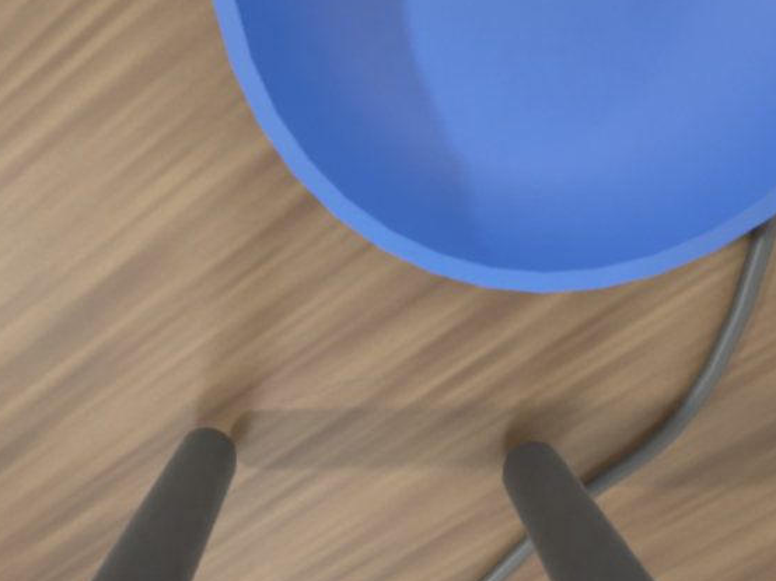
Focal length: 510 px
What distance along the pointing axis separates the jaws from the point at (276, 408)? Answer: 0.6 cm.
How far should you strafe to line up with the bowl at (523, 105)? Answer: Right: 2.6 cm.
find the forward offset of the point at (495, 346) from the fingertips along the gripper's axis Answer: 0.5 cm.
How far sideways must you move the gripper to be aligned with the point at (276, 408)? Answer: Left: 2.0 cm.
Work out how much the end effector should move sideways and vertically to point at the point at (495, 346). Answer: Right: 2.5 cm, then up: 2.3 cm.
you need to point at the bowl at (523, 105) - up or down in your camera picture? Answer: Up.
